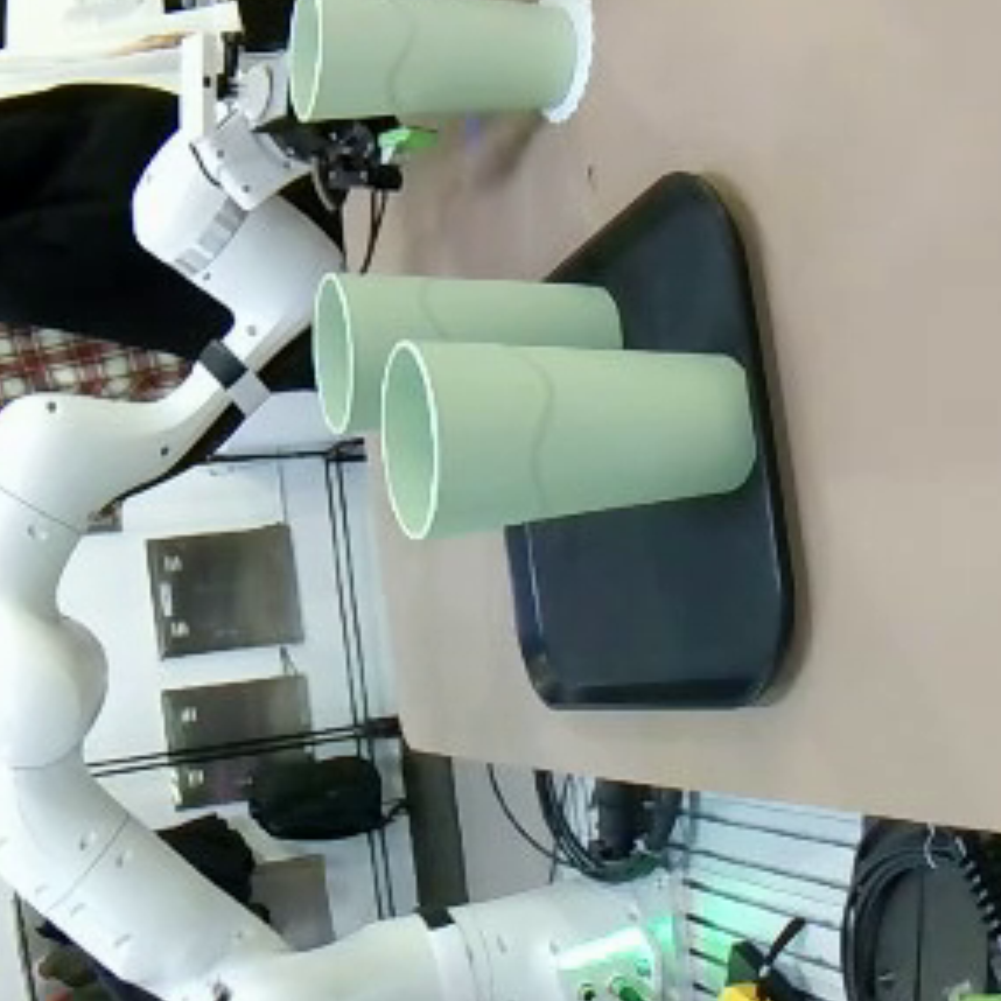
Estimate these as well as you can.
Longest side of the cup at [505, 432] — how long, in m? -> About 0.171 m.
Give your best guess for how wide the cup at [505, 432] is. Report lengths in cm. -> About 7.2 cm.
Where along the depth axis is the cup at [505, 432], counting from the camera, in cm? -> About 51.3 cm.
